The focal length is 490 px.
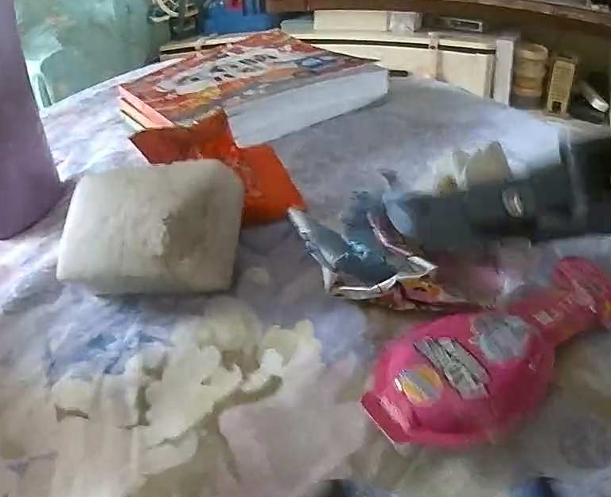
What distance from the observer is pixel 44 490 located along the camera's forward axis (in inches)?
5.34

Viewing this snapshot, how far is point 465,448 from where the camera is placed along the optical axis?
0.413ft

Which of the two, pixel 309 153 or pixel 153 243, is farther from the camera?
pixel 309 153

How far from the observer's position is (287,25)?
1.506 metres

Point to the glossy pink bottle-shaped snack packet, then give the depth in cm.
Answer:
[492, 363], 11.9 cm

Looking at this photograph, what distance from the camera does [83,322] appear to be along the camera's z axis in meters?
0.202

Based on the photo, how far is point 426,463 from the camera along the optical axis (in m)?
0.124

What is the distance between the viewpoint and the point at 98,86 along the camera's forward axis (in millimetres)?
524

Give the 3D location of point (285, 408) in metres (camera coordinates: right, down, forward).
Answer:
(-0.007, 0.049, 0.146)

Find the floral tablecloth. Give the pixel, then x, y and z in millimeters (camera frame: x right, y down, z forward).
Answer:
(114, 427), at (-68, 55, 152)

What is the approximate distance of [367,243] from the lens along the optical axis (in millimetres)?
154

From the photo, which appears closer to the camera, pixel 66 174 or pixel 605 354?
pixel 605 354

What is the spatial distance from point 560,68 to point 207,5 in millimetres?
1207

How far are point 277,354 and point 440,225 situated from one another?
0.071 metres

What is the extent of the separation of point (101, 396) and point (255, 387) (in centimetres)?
6.1

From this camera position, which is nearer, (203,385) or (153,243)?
(203,385)

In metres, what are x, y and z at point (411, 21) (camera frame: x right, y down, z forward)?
(0.263, -0.688, 1.333)

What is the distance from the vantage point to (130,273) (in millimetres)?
189
